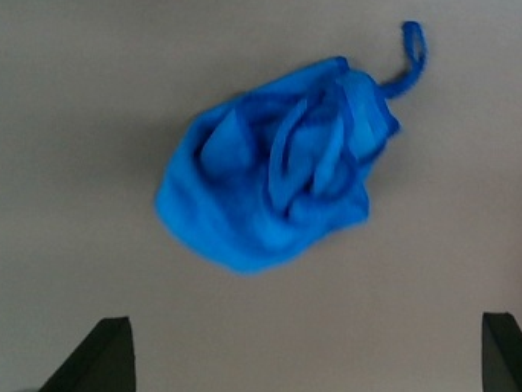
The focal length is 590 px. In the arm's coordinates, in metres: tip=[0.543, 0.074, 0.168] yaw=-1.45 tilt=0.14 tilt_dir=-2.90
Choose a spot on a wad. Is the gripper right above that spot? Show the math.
Wad: at (275, 170)
Going straight down, the gripper lands at: (317, 164)
Error right in the image ≈ -0.020 m
Error up in the image ≈ -0.003 m
Image right, in the arm's axes = (cos(yaw), sin(yaw)) = (cos(-1.45), sin(-1.45)) = (0.121, -0.993)
Image up, in the arm's axes = (-sin(yaw), cos(yaw)) = (0.993, 0.121)
Move = error right × image right + error up × image up = -0.020 × (0.121, -0.993) + (-0.003) × (0.993, 0.121) = (-0.005, 0.019) m
Target = tip + move = (0.543, 0.074) + (-0.005, 0.019) = (0.538, 0.093) m
Length of the move = √((-0.005)² + 0.019²) = 0.01965 m
Lined up (within 0.02 m)? 0.01965 < 0.02, so yes
